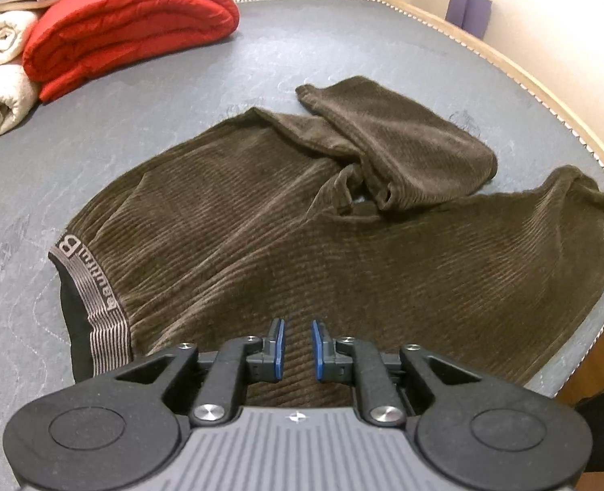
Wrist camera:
Query: Length of the straight line joining the brown pants near <308, 233> and the grey bed near <349, 38> (metres)? Answer in JSON.
Result: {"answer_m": 0.763}
Query: How far into the scene is the brown pants near <308, 233>, counting from the camera (metres)? Answer in JSON.
Result: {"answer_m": 0.283}
Query: Where along the depth axis is the red blanket near <126, 26>, counting from the camera (metres)? Answer in JSON.
Result: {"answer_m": 0.505}
Query: How far from the red blanket near <126, 26> is the spot at pixel <67, 112> (metres)? Answer in JSON.
Result: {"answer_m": 0.256}
Query: distance from the spot at pixel <496, 340> to the spot at pixel <310, 162> (metres)? Answer in JSON.
Result: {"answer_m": 0.299}
